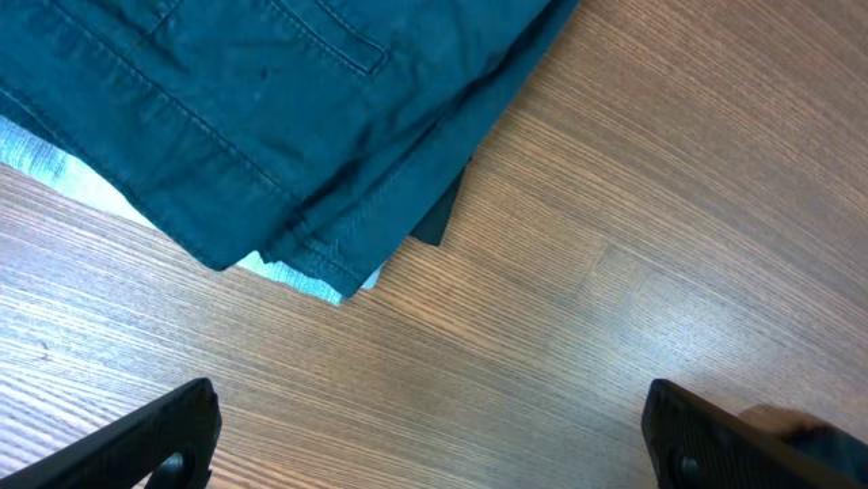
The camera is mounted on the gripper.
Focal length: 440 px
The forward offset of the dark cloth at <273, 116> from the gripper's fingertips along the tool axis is 9.4 cm.
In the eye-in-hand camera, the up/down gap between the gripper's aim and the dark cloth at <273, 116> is 4.4 cm up.
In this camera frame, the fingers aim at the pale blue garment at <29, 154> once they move up.
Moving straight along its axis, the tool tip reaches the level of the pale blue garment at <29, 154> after 12.5 cm.
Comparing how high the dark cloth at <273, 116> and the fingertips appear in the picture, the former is higher.
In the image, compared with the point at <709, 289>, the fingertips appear lower.
